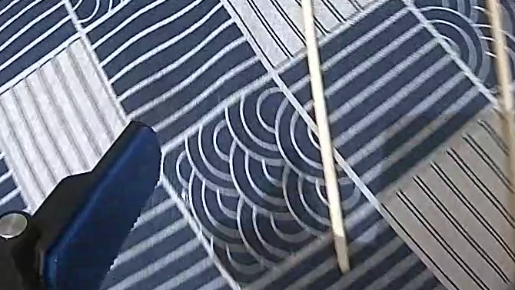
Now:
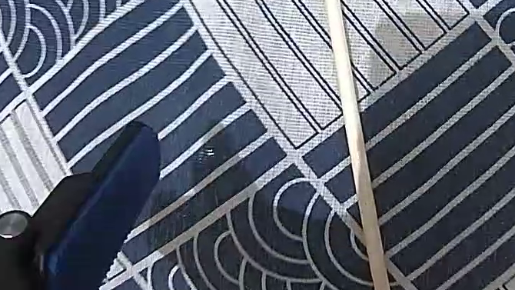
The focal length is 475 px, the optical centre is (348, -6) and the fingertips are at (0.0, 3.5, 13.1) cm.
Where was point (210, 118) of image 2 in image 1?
[218, 46]
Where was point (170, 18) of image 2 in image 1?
out of view
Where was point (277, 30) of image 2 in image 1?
out of view
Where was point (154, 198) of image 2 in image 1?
[173, 102]
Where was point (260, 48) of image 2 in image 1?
[254, 3]
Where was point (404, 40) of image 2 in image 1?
[349, 3]
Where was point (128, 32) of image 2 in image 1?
out of view
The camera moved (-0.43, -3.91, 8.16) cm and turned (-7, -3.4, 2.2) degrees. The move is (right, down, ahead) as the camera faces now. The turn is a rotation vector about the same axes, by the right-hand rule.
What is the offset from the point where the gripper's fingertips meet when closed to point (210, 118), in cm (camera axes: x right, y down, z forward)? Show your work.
Match in image 1: (218, 46)
Lens distortion: small
Without the rotation = (218, 46) rotated by (7, 3.4, -2.2) degrees = (250, -8)
Shift in y = -8 - 118 = -126 px
Pixels from centre = -8 - (-6) = -2 px
Depth = (focal length * move down - pixels from centre * move ahead) / shift = (475 * (-3.91) - (-2) * 8.16) / (-126) = (-1857.25 - (-16.32)) / (-126) = -1840.93 / (-126) = 14.6 cm
Right of the camera ~ -4.5 cm
Down from the camera ~ 4.0 cm
Offset = (right, down, depth) - fingertips = (-4.5, 4.0, 14.6) - (0.0, 3.5, 13.1) = (-4.5, 0.5, 1.5) cm
Would the fingertips close on that exact spot? maybe
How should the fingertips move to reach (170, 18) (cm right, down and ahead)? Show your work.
Match in image 1: out of view, so can't triangulate
Depth ~ 15.3 cm
Right of the camera ~ -6.0 cm
Down from the camera ~ 0.8 cm
Offset = (right, down, depth) - fingertips = (-6.0, 0.8, 15.3) - (0.0, 3.5, 13.1) = (-6.0, -2.7, 2.2) cm
Would the fingertips close on that exact spot? no
